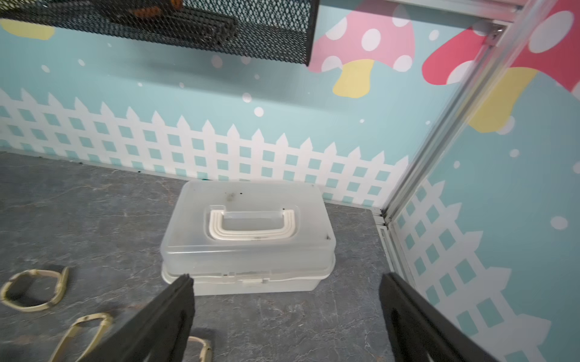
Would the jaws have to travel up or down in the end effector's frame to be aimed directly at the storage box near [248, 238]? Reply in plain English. To aim directly at the storage box near [248, 238], the end effector must shift, in its own frame, down.
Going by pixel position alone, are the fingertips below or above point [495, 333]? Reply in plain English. In the picture, the fingertips are above point [495, 333].
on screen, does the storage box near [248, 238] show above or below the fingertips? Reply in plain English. In the image, the storage box near [248, 238] is above the fingertips.
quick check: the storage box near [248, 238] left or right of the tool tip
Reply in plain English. With the gripper as reference, the storage box sits to the left.
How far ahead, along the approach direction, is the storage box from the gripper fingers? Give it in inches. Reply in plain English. The approach depth from the fingertips to the storage box is about 6.7 in.
